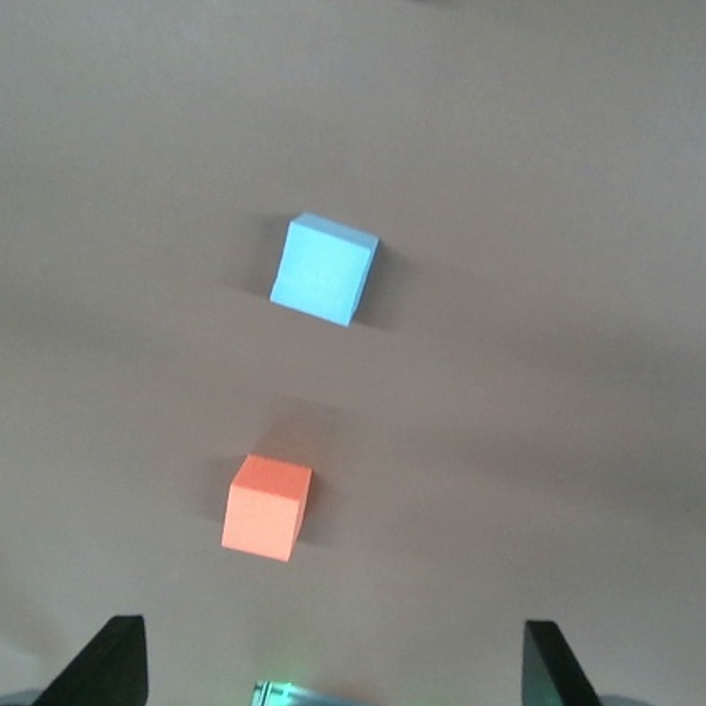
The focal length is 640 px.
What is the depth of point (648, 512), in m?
0.583
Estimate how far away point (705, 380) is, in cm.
53.3
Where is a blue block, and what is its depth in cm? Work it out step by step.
Location: (325, 261)
Opposite edges: (283, 255), (363, 282)
Apparent size = sqrt((363 - 283)**2 + (282 - 255)**2) = 84 px
Physical size ~ 6.0 cm
Depth = focal length * physical size / apparent size = 640 * 6.0 / 84 = 45.7 cm
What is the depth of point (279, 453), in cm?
58.8
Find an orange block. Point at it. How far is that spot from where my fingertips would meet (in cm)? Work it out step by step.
Where the fingertips would meet: pixel (341, 633), depth ~ 16.4 cm
Orange block: pixel (267, 496), depth ~ 54.0 cm
Ahead = object depth - fingertip depth = 54.0 - 16.4 = 37.6 cm
Right of the fingertips ~ -8.7 cm
Down from the fingertips ~ 2.1 cm
Distance = sqrt(ahead**2 + right**2 + down**2) = sqrt(37.6**2 + (-8.7)**2 + 2.1**2) = 38.7 cm
